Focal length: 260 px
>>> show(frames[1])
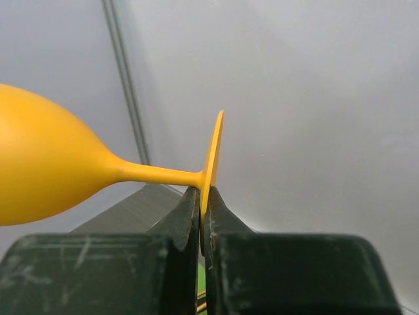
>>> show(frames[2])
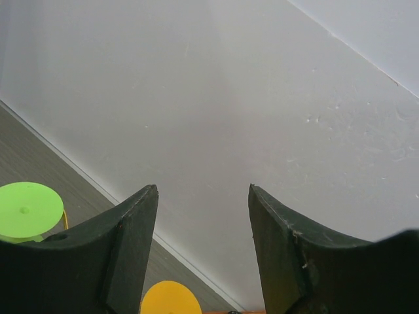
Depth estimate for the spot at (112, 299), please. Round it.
8 cm
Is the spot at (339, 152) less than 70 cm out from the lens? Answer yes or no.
Yes
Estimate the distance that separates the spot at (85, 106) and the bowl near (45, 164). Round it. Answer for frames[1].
72 cm
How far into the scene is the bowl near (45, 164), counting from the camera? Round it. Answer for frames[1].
12 cm
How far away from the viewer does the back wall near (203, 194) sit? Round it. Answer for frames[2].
58 cm
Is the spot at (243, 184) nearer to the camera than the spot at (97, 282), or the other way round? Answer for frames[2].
The spot at (97, 282)
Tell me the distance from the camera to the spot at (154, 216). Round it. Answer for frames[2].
14 cm
